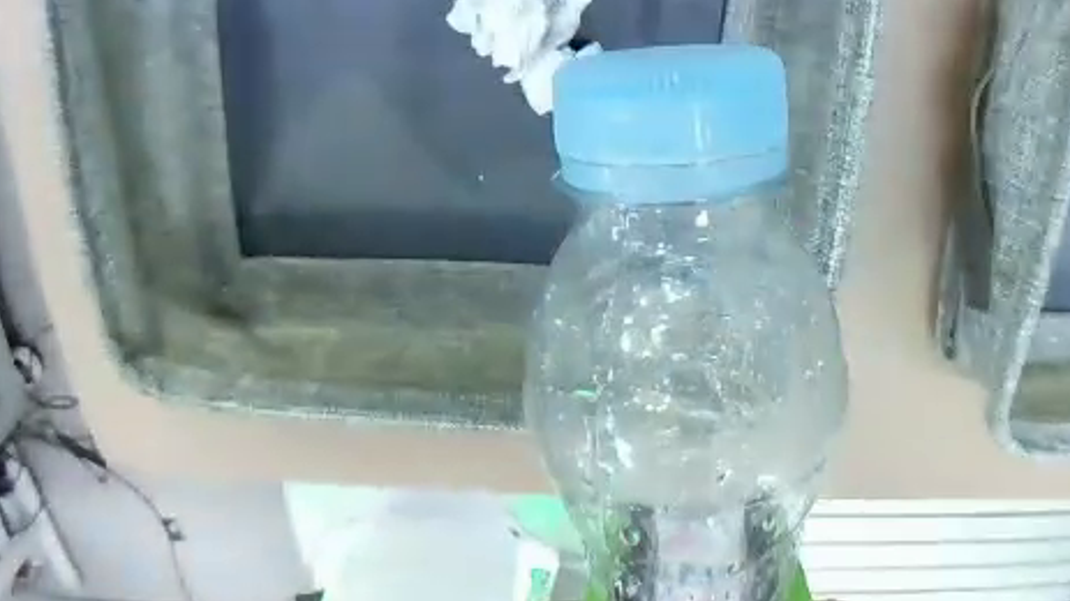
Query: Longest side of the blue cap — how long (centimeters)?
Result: 2.9 centimetres
